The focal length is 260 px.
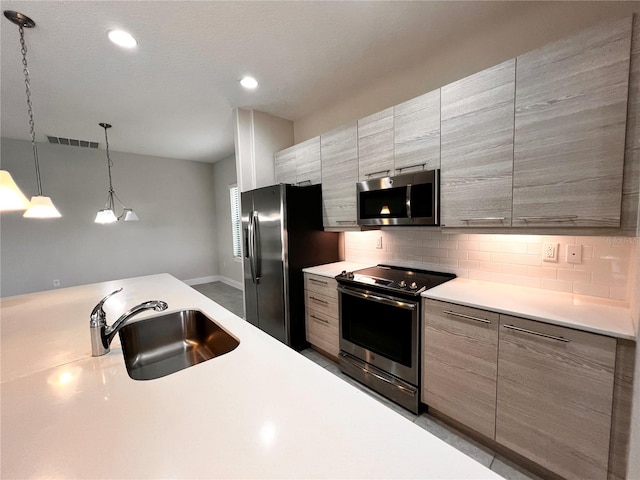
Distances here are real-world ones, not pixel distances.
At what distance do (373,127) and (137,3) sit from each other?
1787 mm

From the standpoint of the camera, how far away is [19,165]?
411 cm

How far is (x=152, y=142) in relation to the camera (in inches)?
175

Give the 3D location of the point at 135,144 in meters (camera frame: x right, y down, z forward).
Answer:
(-3.23, -1.67, 4.55)

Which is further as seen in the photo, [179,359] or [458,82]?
[458,82]

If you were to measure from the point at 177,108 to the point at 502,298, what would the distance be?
12.2 ft

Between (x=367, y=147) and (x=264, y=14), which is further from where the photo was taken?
(x=367, y=147)

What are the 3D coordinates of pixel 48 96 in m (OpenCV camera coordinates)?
(-2.82, -1.49, 2.70)

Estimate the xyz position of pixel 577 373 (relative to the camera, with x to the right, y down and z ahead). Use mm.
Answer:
(1232, 639, 1242)

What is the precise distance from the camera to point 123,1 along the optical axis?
1563 millimetres

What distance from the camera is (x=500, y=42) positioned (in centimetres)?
187

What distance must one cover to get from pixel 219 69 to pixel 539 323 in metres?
2.96

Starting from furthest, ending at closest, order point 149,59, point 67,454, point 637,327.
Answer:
point 149,59 > point 637,327 > point 67,454

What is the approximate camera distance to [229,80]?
2486mm

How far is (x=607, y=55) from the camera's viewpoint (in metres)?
1.26

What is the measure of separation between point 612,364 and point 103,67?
154 inches

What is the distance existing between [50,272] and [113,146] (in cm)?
241

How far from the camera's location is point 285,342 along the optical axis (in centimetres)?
275

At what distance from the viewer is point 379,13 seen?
68.2 inches

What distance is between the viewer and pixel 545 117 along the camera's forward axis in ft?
4.74

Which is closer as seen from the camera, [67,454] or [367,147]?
[67,454]

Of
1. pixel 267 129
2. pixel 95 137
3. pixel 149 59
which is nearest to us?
pixel 149 59

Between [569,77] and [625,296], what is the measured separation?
125 centimetres
